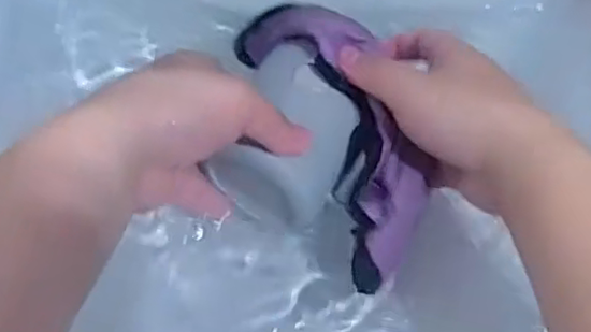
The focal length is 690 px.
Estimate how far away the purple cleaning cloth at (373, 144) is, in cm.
39.6
